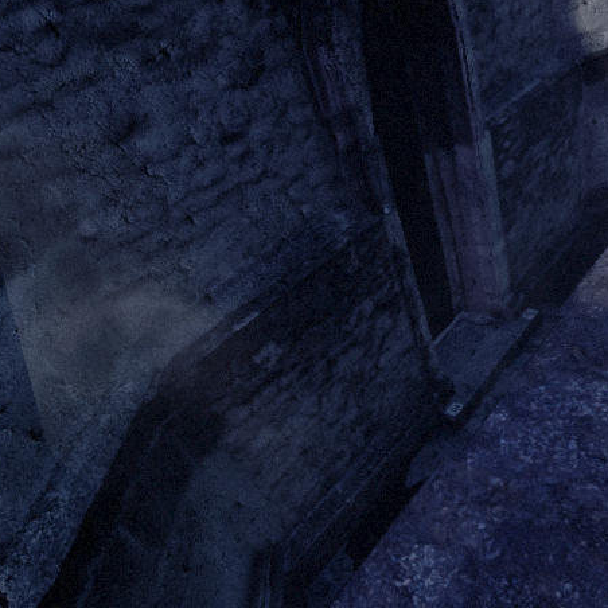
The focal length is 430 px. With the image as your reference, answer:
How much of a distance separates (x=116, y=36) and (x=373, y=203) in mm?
2034

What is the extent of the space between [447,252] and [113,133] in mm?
3954

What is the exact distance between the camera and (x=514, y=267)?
518 cm

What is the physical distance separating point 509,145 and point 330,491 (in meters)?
3.94

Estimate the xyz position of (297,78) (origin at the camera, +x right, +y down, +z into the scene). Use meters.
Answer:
(-0.04, -1.58, 3.14)

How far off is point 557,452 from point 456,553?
1.32m

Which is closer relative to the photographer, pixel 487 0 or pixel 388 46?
pixel 388 46

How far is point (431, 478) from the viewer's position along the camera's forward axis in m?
4.07

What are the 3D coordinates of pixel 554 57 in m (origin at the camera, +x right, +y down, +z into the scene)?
(2.98, -2.91, 5.31)

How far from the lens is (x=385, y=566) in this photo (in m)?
3.54

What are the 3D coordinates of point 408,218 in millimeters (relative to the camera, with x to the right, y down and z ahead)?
(1112, -895, 4659)

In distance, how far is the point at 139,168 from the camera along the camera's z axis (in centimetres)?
254

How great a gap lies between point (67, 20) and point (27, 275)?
4.20ft

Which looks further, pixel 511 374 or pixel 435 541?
pixel 511 374

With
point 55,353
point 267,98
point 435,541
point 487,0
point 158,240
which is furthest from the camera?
point 487,0

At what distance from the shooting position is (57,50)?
2.21m

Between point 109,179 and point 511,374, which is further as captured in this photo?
point 511,374

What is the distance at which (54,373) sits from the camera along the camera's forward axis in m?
2.10

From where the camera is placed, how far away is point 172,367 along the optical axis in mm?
2669

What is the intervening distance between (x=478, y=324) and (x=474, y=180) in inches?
70.3

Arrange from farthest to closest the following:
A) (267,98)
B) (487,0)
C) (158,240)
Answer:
(487,0) > (267,98) > (158,240)

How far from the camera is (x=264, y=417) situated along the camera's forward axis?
123 inches

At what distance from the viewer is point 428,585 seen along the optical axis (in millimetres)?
3303
